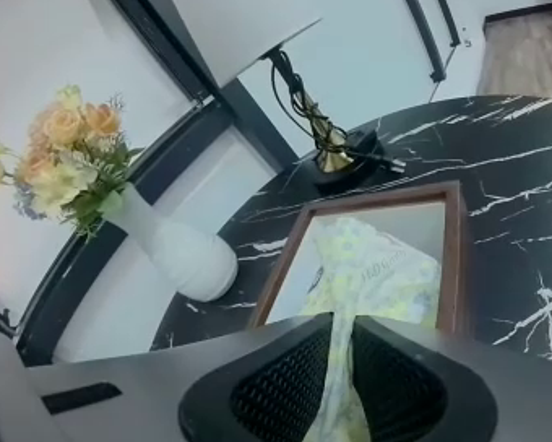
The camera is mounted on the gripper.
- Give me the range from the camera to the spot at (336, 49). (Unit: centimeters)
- 92.8 centimeters
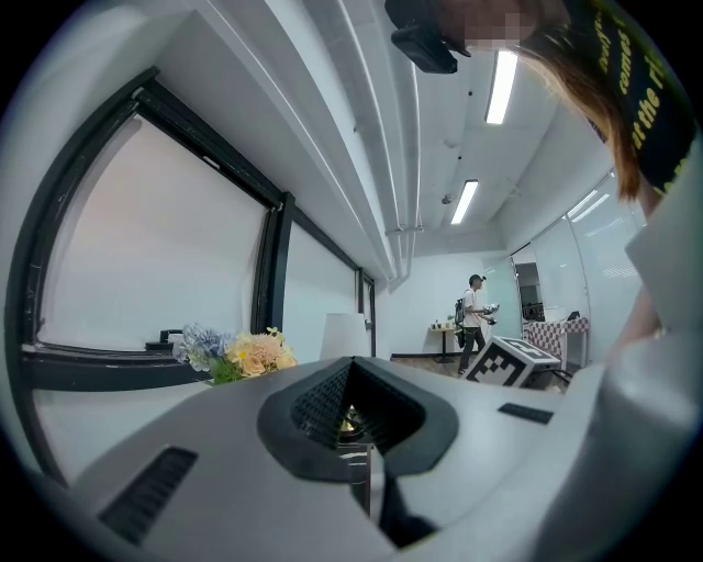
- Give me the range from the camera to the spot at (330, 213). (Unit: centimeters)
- 113.3 centimeters
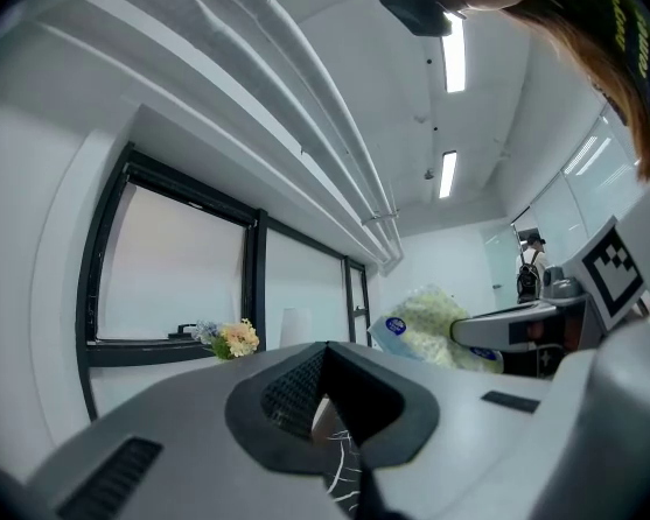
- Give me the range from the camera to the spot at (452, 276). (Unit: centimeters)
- 327.7 centimeters
